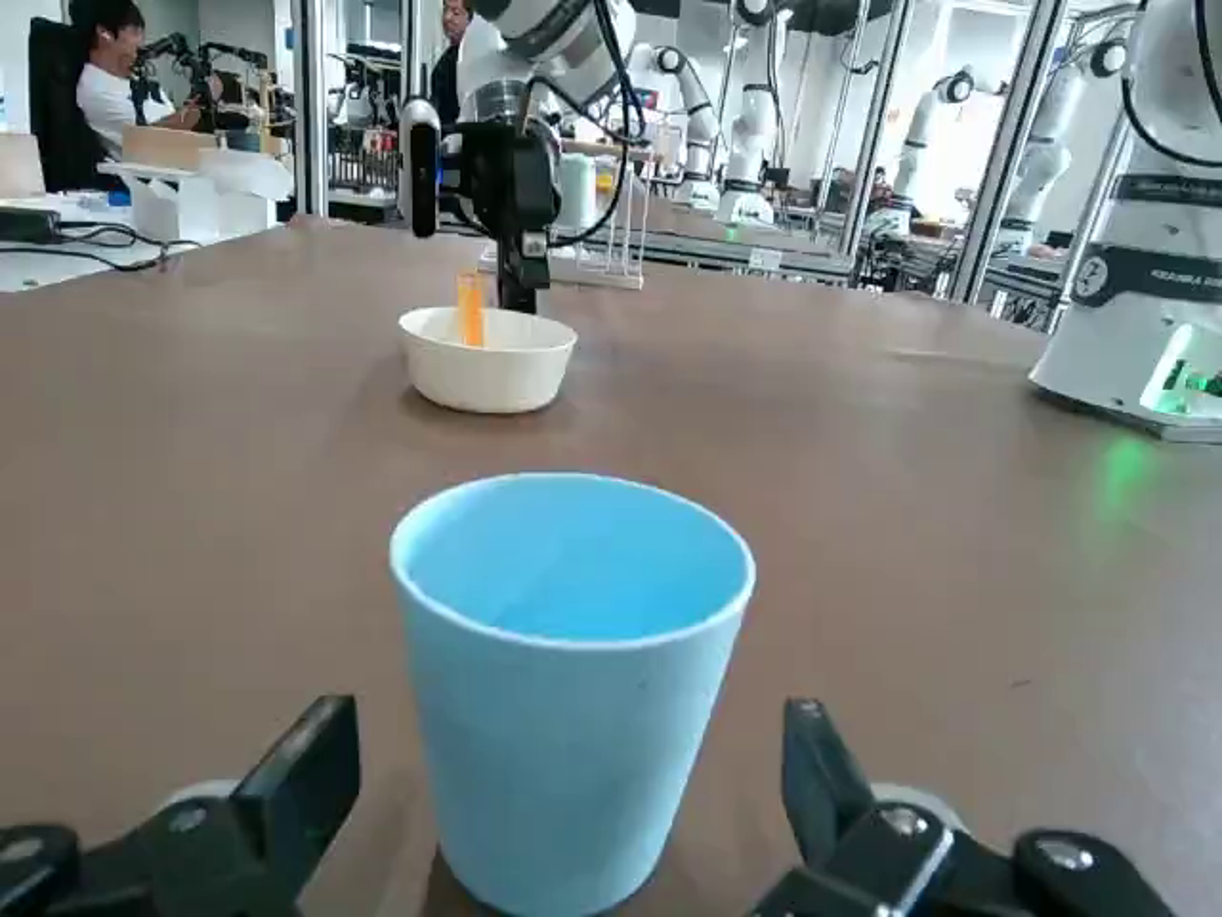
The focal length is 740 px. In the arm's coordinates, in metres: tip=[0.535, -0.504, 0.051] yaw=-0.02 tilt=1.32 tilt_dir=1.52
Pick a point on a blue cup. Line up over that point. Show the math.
Blue cup: pixel (573, 709)
Going straight down, the gripper lands at: (554, 892)
Gap right in the image ≈ -0.001 m
Gap up in the image ≈ -0.018 m (as if seen from straight overhead; perspective puts the point's pixel above the landing spot)
Image right, in the arm's axes = (cos(yaw), sin(yaw)) = (cos(-0.02), sin(-0.02)) = (1.000, -0.020)
Image up, in the arm's axes = (-sin(yaw), cos(yaw)) = (0.020, 1.000)
Move = gap right × image right + gap up × image up = -0.001 × (1.000, -0.020) + (-0.018) × (0.020, 1.000) = (-0.001, -0.018) m
New position = tip + move = (0.535, -0.504) + (-0.001, -0.018) = (0.534, -0.522) m
Distance to move = √((-0.001)² + (-0.018)²) = 0.018 m
Lined up already (within 0.02 m)? 0.018 < 0.02, so yes
